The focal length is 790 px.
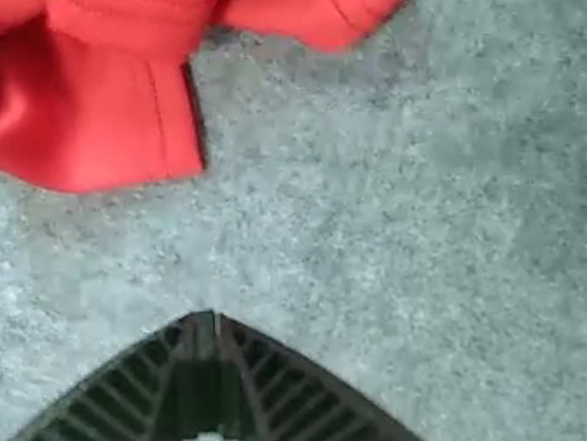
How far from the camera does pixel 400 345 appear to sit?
250mm

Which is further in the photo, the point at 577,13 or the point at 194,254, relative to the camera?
the point at 194,254

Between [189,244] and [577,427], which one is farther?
[189,244]

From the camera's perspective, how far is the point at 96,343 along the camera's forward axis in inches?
10.73

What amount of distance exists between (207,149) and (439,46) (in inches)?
3.20

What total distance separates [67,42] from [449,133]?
0.130 meters

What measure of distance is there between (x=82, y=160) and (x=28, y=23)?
0.050 m

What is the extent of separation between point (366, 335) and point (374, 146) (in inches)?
2.36

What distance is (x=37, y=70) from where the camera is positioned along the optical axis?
26.1cm

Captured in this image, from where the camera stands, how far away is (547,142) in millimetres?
240

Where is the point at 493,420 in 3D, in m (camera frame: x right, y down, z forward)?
(0.061, 0.061, 0.244)

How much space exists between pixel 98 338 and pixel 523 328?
0.140 m

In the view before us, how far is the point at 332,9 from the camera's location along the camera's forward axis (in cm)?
22.8

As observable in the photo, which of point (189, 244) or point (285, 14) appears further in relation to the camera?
point (189, 244)

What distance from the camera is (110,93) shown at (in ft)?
0.858

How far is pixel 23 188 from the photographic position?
10.80 inches

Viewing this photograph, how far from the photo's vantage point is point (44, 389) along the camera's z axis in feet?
0.910

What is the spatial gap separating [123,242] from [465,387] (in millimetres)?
121

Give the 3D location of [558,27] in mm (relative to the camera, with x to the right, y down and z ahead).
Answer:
(79, -58, 238)

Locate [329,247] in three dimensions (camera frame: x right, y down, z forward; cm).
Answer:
(1.1, 0.9, 25.4)

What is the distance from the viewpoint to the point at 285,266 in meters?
0.258
